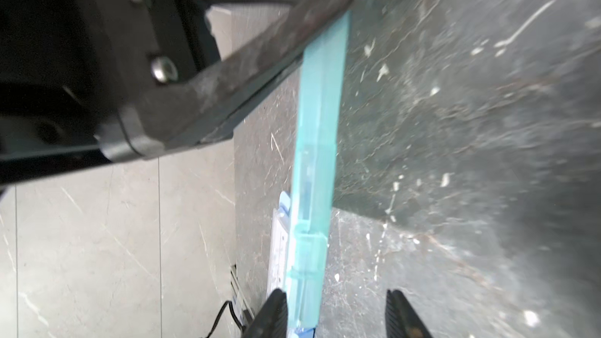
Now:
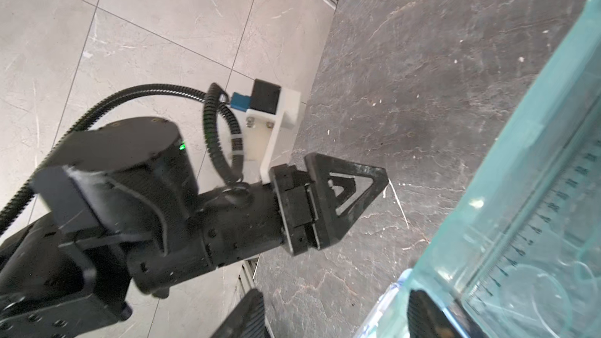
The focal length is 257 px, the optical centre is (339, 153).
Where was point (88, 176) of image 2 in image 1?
out of view
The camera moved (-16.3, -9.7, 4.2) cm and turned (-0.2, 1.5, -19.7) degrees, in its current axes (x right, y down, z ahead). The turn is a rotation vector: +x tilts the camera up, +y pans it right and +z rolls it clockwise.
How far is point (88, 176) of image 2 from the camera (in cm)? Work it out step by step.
Match in image 1: out of view, so can't triangulate
Depth by eye ≈ 12.7 cm
